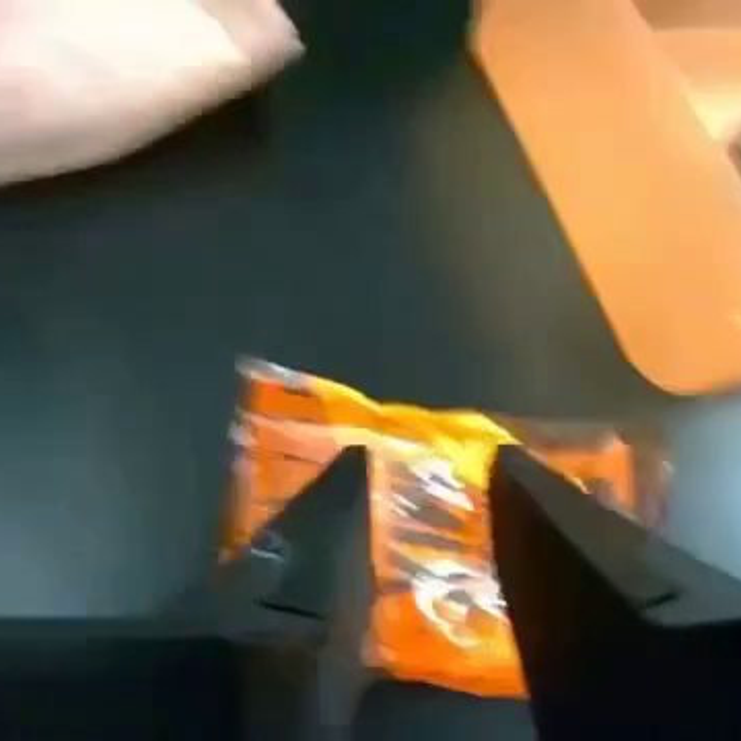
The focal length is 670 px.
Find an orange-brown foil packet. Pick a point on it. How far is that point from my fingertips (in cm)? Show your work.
Where the fingertips would meet: pixel (442, 481), depth ≈ 10.9 cm
Orange-brown foil packet: pixel (439, 641), depth ≈ 14.0 cm
Ahead = object depth - fingertip depth = 14.0 - 10.9 = 3.1 cm
Right of the fingertips ≈ 0.2 cm
Down from the fingertips ≈ 3.9 cm
Distance = √(ahead² + right² + down²) = √(3.1² + 0.2² + 3.9²) = 5.0 cm
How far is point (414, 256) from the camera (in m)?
0.21
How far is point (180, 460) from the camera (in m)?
0.16
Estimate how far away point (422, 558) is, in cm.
14.4
